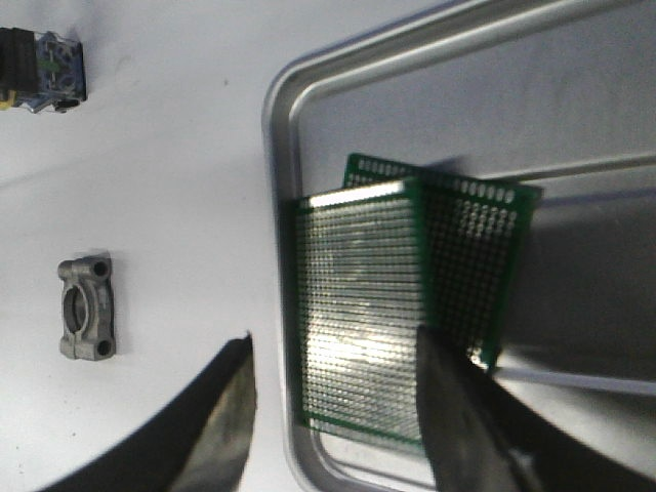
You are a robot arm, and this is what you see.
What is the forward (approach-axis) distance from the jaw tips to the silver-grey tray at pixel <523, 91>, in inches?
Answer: 1.5 in.
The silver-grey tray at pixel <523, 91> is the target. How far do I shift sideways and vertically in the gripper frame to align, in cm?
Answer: 4.8 cm right and 5.9 cm up.
